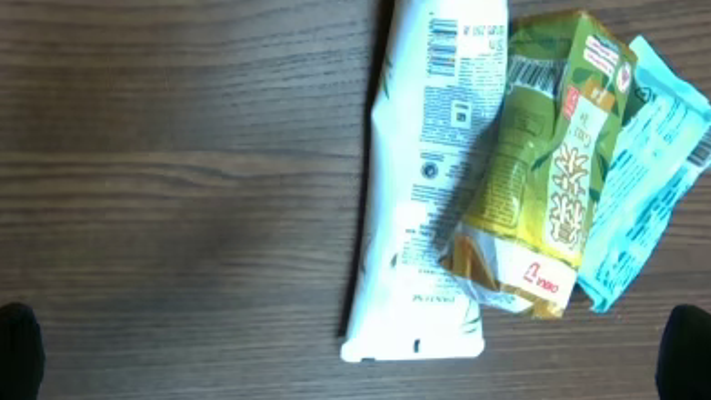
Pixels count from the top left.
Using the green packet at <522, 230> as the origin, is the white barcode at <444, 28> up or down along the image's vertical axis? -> up
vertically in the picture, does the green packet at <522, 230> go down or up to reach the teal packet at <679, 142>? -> up
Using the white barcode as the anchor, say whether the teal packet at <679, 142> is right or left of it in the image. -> right
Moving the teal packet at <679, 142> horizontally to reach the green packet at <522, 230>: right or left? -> left
